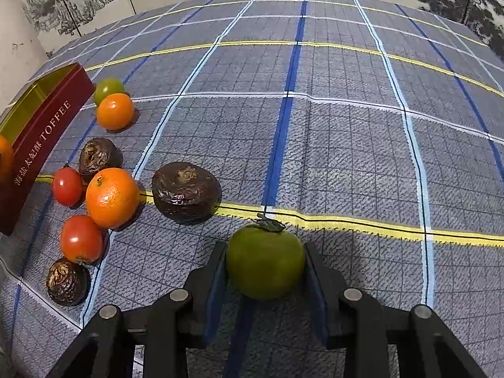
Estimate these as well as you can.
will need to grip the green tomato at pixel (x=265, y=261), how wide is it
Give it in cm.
3.6
